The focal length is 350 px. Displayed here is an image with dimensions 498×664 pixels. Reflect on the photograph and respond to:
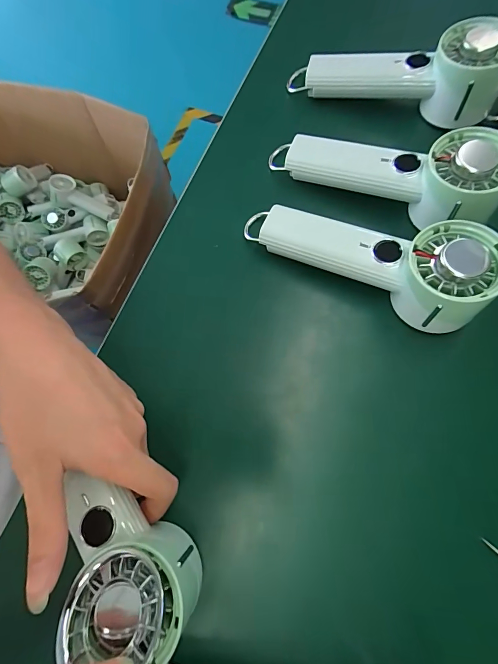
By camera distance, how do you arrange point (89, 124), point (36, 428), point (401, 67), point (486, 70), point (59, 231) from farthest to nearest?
point (59, 231) → point (89, 124) → point (401, 67) → point (486, 70) → point (36, 428)

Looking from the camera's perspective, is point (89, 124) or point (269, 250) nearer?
point (269, 250)

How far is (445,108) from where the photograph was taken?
0.319 metres

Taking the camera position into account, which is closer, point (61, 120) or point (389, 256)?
point (389, 256)

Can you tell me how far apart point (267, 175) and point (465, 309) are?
0.701ft

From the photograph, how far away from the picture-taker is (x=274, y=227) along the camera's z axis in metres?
0.294

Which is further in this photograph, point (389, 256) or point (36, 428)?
point (389, 256)

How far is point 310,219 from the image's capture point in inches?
11.50

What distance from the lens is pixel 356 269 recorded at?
276 millimetres

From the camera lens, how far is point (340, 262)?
0.909 ft

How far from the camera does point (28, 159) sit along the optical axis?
3.293ft

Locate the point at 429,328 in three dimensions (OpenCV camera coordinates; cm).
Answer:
(13.8, -0.4, 27.5)

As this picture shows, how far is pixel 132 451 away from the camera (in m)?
0.212

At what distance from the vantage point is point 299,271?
1.011ft

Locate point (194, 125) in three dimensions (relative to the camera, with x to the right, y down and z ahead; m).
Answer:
(-0.209, -0.795, 1.299)

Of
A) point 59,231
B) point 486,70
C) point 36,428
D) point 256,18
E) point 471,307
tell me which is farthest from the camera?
point 256,18

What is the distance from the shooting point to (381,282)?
0.273 meters

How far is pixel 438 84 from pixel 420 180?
0.111m

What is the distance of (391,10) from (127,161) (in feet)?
2.364

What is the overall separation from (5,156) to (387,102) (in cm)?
113.1

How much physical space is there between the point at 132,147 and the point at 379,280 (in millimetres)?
844

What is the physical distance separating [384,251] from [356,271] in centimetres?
2.5

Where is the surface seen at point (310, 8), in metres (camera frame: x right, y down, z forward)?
(0.144, -0.756, 0.790)
